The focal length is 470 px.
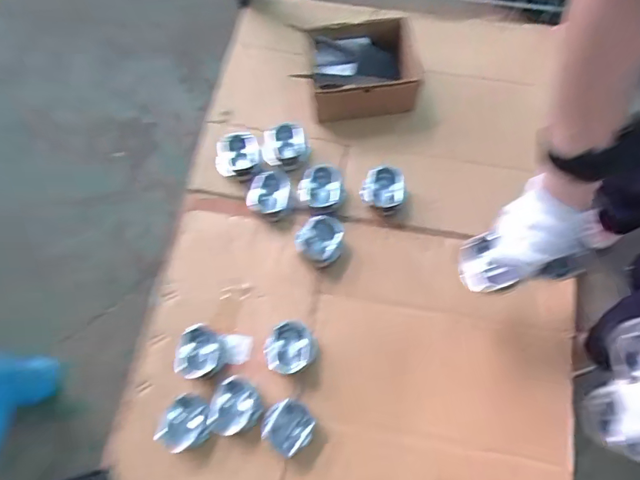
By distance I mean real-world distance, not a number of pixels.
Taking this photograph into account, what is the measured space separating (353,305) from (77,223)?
2.100 ft

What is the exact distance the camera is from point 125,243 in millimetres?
1020

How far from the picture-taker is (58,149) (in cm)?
103.7

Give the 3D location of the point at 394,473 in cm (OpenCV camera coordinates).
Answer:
(11.2, 35.1, 70.3)

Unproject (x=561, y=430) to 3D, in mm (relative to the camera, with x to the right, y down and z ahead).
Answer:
(365, 287, 705)

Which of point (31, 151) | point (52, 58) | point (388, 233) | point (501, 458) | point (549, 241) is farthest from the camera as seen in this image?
point (52, 58)

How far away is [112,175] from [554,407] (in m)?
0.980

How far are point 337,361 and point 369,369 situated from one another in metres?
0.054

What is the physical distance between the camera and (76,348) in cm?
94.6

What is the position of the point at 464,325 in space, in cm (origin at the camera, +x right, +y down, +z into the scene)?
(23.7, 14.0, 76.9)

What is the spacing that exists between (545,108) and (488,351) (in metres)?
0.445

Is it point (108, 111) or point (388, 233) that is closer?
point (388, 233)

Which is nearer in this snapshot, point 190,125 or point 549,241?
point 549,241

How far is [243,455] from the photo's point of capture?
73.4 centimetres

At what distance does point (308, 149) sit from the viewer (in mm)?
850

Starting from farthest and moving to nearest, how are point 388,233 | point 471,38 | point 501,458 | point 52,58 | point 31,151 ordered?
point 52,58 → point 31,151 → point 471,38 → point 388,233 → point 501,458

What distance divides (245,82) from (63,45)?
582 millimetres

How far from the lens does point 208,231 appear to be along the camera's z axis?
2.734 feet

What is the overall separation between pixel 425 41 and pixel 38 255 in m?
0.887

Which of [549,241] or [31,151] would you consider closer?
[549,241]

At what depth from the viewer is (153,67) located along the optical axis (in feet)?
3.708

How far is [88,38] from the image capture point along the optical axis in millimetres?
1169

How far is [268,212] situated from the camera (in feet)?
2.614
